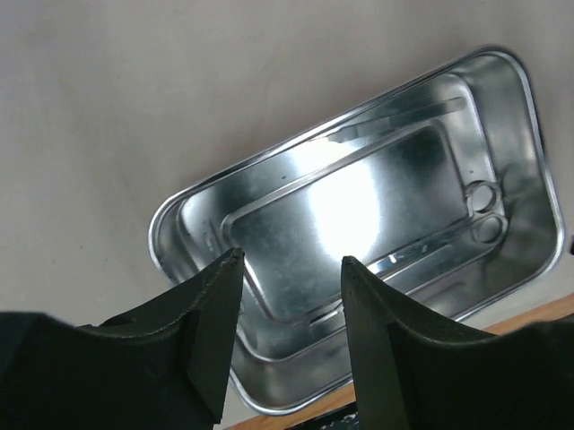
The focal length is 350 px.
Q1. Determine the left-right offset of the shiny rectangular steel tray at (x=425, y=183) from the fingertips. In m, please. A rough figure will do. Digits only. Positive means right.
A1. 0.10

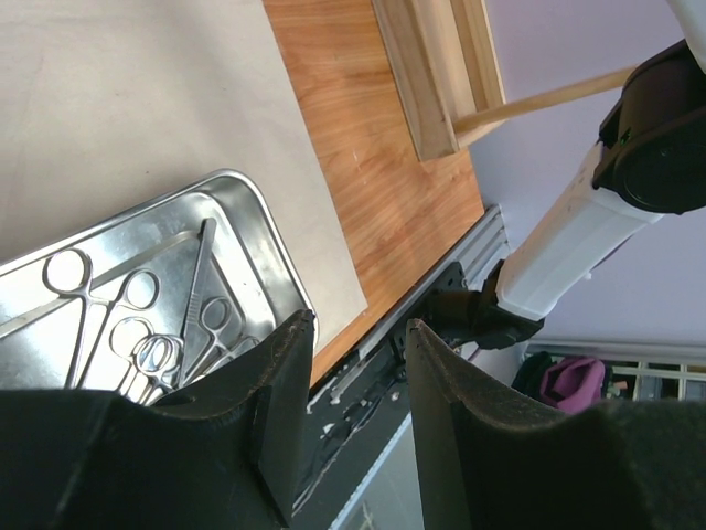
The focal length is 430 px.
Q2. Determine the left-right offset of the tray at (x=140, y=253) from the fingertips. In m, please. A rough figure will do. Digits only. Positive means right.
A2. -0.15

